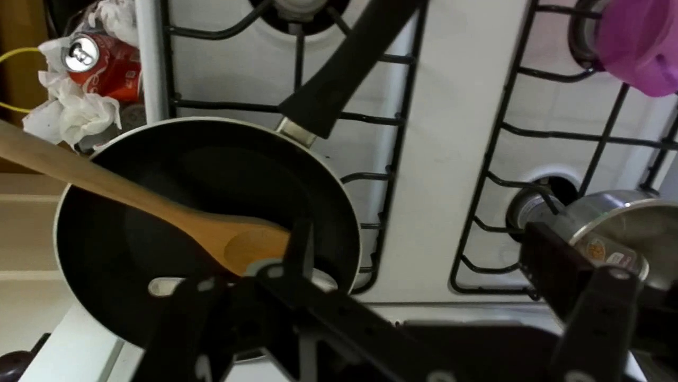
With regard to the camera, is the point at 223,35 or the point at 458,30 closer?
the point at 223,35

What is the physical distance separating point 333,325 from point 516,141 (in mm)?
413

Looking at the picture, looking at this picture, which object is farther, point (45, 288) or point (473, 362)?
point (45, 288)

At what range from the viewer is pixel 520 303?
0.555 metres

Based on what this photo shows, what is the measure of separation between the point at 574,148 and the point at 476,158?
12.3 centimetres

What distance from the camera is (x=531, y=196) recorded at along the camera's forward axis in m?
0.467

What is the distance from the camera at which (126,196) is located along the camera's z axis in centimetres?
30.7

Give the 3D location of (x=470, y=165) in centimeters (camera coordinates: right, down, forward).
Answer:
(14.4, -3.0, 43.6)

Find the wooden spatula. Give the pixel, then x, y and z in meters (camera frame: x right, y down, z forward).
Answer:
[212,228], at (-0.117, 0.033, 0.352)

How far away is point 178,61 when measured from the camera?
1.167 ft

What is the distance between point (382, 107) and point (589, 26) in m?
0.221

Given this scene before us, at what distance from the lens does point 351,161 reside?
1.394 feet

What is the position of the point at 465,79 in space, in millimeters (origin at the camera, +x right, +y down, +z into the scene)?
(126, -114, 394)

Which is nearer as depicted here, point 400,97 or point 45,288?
point 400,97

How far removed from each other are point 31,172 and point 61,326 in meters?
0.941

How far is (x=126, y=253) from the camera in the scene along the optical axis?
37.4 centimetres

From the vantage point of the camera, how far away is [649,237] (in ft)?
1.417

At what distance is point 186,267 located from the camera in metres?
0.395
